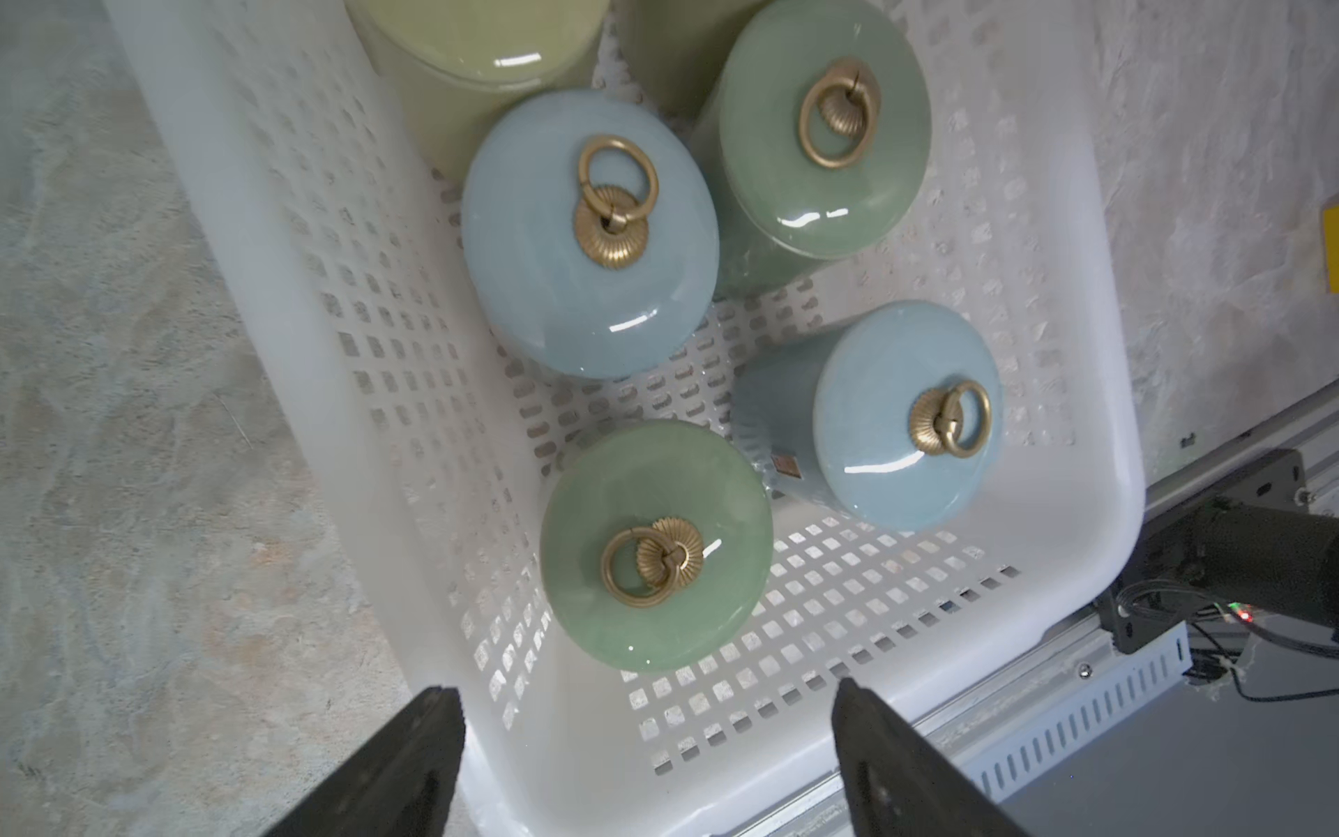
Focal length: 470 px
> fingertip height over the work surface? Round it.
roughly 15 cm
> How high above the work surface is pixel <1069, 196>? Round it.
roughly 9 cm
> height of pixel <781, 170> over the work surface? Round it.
roughly 9 cm
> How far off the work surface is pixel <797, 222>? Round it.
roughly 9 cm
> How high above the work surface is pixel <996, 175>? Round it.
roughly 7 cm
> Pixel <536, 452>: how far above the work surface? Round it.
roughly 0 cm
